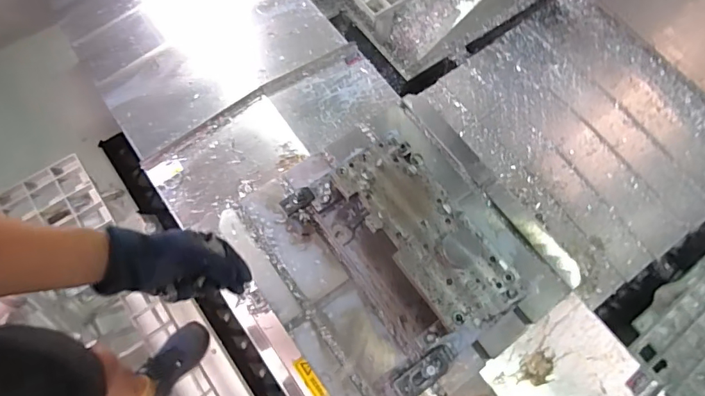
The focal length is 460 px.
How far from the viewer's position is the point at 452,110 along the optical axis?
1.624m

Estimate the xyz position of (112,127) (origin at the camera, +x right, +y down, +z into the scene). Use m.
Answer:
(-0.870, -0.254, 1.669)

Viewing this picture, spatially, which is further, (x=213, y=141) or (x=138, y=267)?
(x=213, y=141)

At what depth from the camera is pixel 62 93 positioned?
65.18 inches

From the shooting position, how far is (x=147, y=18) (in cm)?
141.7

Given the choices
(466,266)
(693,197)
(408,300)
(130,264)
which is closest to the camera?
(130,264)

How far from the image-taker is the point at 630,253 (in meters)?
1.442

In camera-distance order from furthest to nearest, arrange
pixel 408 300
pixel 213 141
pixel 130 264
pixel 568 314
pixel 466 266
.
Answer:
pixel 213 141 > pixel 568 314 > pixel 408 300 > pixel 466 266 > pixel 130 264

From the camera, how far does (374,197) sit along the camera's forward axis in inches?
36.04

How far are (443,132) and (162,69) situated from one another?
846mm

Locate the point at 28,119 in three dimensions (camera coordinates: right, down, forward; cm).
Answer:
(-115.4, -28.0, 164.1)

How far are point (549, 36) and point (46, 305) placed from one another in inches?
69.53

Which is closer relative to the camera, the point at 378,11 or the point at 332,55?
the point at 332,55

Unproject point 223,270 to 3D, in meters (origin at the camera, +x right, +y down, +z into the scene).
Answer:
(-0.145, 0.081, 0.519)

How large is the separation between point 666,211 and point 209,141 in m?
1.430

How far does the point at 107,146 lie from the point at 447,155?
125.6cm

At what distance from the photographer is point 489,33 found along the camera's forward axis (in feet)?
6.083

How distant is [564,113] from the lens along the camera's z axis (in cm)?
160.5

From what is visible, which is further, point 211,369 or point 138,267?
point 211,369

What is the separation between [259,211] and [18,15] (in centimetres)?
122.6

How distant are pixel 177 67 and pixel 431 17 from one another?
38.39 inches

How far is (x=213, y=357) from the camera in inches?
54.13

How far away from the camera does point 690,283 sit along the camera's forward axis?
1.339m
